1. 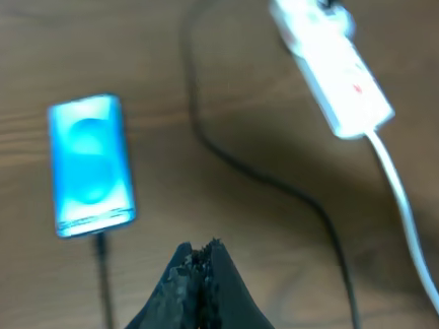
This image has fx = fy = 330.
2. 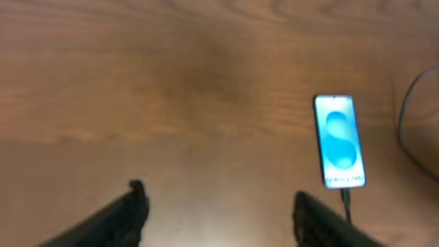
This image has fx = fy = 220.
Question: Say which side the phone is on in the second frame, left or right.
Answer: right

